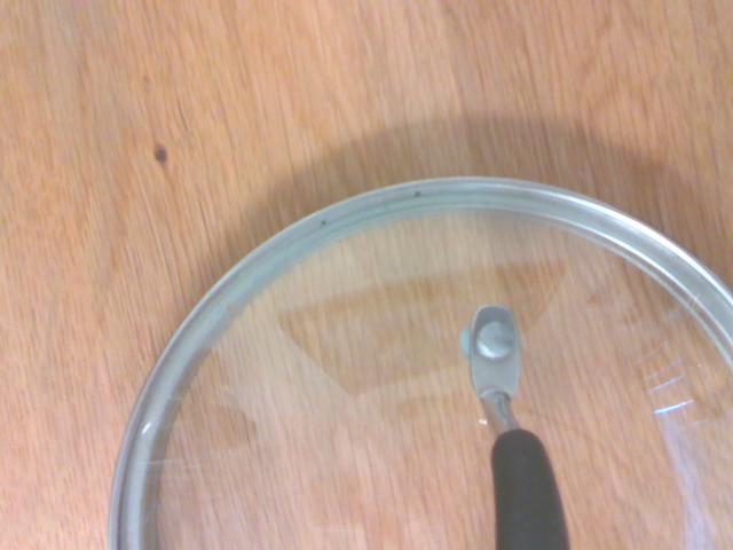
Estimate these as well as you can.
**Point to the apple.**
This image doesn't seem to have an apple in it.

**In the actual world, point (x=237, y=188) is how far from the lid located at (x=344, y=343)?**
4.9 cm.

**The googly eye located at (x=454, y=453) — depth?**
I can't spot any googly eye.

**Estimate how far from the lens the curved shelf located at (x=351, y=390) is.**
No curved shelf in view, so I can't say.

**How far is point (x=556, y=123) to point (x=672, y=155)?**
3.2 cm.

